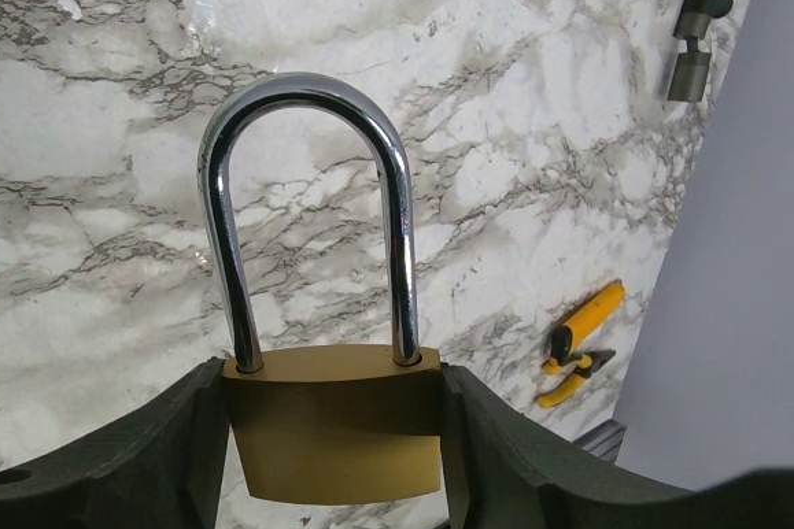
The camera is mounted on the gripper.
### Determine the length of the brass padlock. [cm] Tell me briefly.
11.2 centimeters.

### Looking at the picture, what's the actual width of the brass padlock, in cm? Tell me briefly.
Maybe 4.7 centimeters.

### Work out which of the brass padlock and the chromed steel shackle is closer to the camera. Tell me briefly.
Closer: the chromed steel shackle

